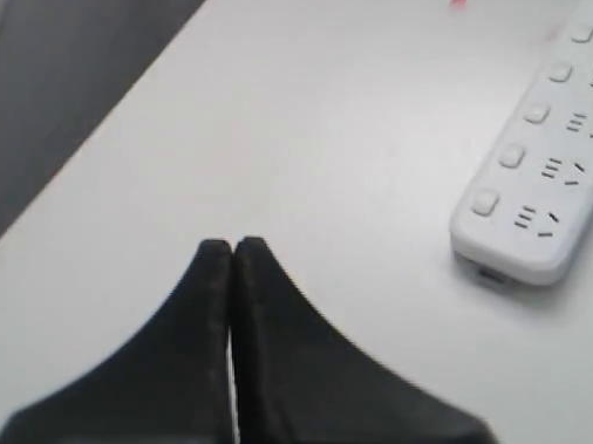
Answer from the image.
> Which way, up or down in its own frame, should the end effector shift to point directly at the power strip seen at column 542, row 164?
down
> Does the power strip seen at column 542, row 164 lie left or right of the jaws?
right
